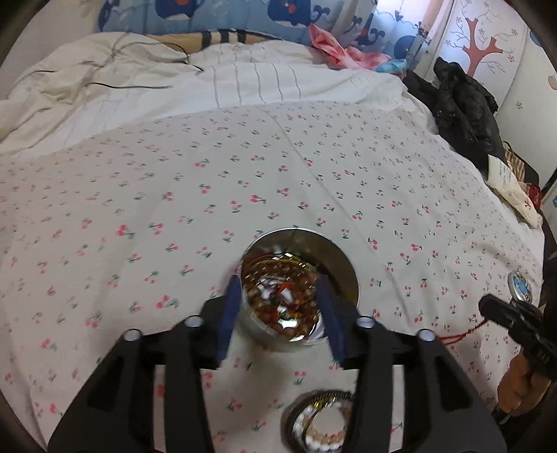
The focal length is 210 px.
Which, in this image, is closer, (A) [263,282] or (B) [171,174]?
(A) [263,282]

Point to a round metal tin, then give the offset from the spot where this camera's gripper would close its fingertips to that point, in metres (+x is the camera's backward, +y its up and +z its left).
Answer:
(299, 286), offset (-0.055, -0.017, -0.021)

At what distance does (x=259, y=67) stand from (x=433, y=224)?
1.767 feet

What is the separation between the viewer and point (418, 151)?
0.408 meters

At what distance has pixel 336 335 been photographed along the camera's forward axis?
0.074 m

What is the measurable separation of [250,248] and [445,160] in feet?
1.968

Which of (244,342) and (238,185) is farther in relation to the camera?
(238,185)

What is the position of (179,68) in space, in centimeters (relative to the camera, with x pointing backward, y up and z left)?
(-44.0, 45.3, 27.6)

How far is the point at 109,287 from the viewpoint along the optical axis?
145mm

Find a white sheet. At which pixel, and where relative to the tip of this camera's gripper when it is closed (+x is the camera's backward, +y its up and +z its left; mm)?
[313, 167], offset (-170, 121, -54)

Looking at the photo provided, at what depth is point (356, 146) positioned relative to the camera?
0.360 meters

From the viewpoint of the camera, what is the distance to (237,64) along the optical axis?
1.421ft

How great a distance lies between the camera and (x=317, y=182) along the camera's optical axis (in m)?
0.284

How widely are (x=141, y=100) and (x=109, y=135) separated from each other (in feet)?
0.425

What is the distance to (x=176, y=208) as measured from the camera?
0.216 meters

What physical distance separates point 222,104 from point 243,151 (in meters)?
0.190

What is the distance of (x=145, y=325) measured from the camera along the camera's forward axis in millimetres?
140

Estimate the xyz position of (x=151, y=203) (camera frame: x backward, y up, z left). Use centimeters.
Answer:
(-20.8, 2.7, 13.9)

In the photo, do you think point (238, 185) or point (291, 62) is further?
point (291, 62)
